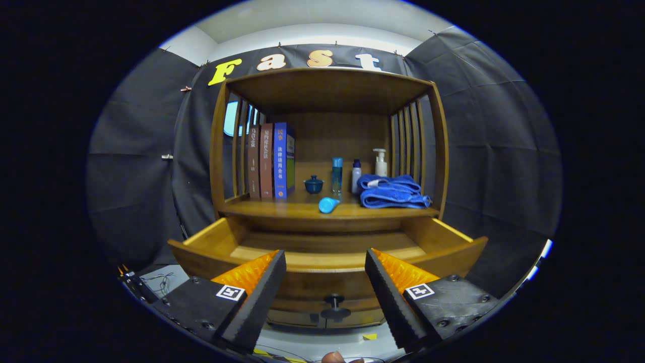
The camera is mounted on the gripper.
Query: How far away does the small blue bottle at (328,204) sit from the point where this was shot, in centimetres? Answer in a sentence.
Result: Looking through the camera, the small blue bottle at (328,204) is about 38.2 cm away.
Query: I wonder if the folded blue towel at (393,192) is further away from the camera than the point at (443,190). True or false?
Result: true
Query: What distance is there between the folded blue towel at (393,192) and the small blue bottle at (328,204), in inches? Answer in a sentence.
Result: A string stretched from the folded blue towel at (393,192) to the small blue bottle at (328,204) would measure 6.4 in.
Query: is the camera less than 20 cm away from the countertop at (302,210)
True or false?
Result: false
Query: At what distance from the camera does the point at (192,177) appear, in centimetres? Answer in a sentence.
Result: The distance between the lens and the point at (192,177) is 100.0 cm.
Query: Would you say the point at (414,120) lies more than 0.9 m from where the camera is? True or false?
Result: false
